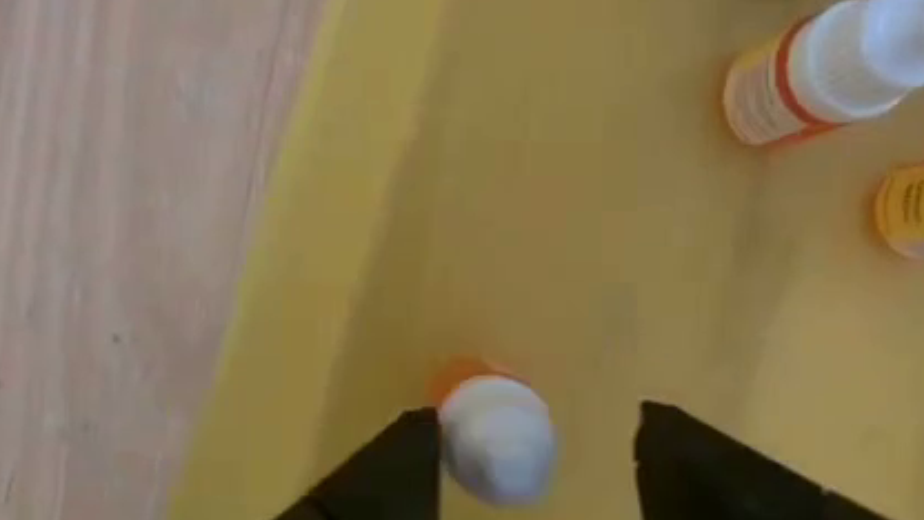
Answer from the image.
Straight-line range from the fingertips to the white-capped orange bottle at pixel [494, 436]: 1.0 cm.
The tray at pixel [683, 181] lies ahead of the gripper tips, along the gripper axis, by 4.4 cm.
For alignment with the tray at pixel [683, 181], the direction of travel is right.
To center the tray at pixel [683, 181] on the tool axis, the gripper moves 3.3 cm right and 2.9 cm up.
